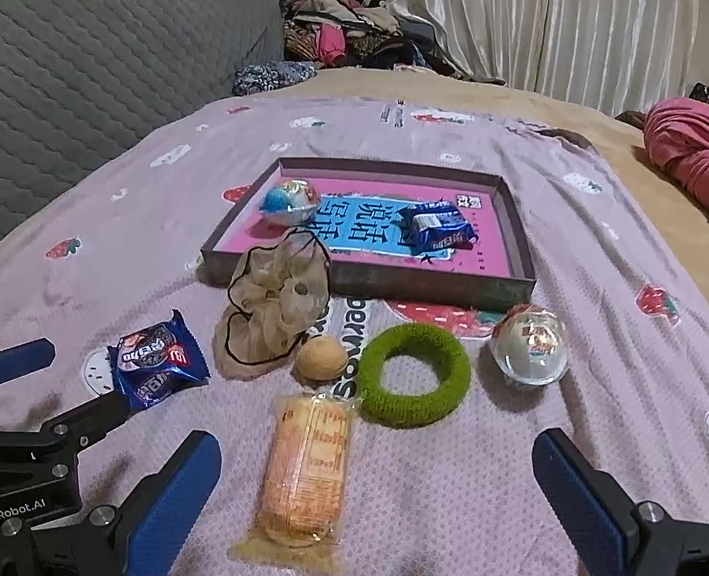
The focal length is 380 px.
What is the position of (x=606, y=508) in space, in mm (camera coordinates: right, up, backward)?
(57, -49, -60)

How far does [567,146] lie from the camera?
66.8 centimetres

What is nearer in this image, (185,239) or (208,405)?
(208,405)

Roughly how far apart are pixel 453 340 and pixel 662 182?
2.680ft

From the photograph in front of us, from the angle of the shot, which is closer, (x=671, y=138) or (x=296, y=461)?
(x=296, y=461)

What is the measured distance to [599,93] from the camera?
6.811ft

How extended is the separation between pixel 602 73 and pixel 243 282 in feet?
9.704

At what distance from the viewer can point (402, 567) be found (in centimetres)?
14.6

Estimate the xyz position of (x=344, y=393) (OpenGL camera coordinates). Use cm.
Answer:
(-0.7, -6.9, -24.4)

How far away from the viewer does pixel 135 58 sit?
2.342 feet

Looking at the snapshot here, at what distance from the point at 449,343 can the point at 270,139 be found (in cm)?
53.2

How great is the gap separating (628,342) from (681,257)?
0.934ft

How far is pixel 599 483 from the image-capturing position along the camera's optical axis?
0.069m

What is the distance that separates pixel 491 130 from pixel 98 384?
78.2 centimetres

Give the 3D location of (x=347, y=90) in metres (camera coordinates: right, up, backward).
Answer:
(-0.030, 0.637, -1.103)

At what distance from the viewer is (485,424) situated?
213mm

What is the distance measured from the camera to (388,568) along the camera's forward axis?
146 mm

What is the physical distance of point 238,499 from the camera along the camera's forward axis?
0.177m

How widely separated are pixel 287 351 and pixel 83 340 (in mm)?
193

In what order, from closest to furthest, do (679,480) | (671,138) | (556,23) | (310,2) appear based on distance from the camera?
(679,480) < (671,138) < (310,2) < (556,23)

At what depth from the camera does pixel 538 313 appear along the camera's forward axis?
230 millimetres

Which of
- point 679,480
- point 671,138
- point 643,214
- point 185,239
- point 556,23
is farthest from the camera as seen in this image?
point 556,23

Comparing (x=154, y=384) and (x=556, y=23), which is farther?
(x=556, y=23)
